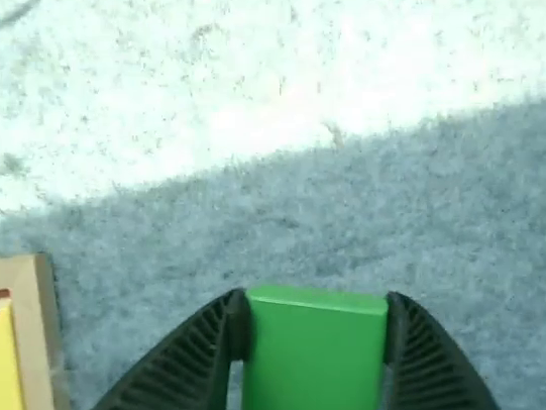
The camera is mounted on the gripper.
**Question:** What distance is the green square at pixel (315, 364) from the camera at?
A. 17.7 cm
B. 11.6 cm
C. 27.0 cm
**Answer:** B.

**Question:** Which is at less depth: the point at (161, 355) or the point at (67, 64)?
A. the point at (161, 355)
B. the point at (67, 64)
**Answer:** A.

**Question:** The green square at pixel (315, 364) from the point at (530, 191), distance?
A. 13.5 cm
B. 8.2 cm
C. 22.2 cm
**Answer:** B.

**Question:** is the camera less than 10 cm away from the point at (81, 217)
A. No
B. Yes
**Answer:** A.

